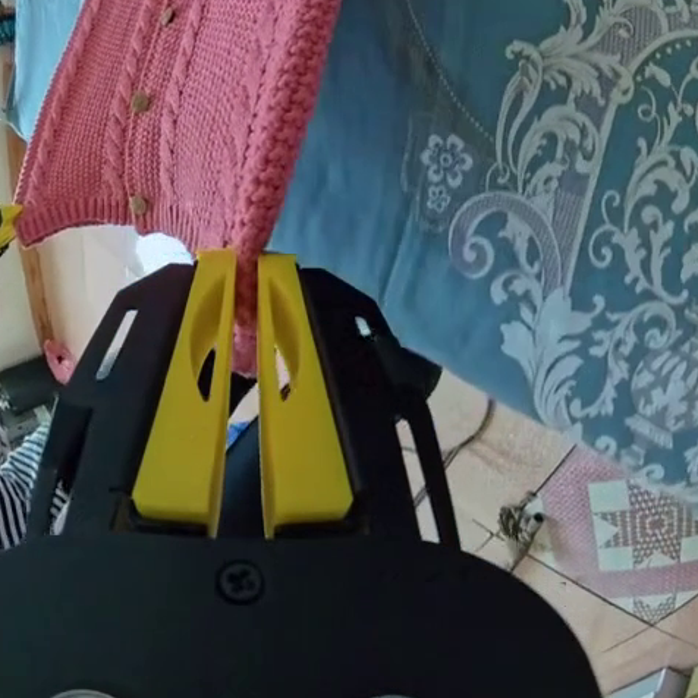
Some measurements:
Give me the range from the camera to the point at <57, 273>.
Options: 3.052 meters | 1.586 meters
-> 3.052 meters
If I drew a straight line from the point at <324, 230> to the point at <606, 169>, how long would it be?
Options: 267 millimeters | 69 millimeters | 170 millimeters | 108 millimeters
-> 267 millimeters
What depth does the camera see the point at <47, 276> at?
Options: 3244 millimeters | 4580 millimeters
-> 3244 millimeters
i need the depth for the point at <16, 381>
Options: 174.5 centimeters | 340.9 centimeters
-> 340.9 centimeters
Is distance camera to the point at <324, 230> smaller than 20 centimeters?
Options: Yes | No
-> No
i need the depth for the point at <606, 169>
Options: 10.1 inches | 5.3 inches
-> 10.1 inches
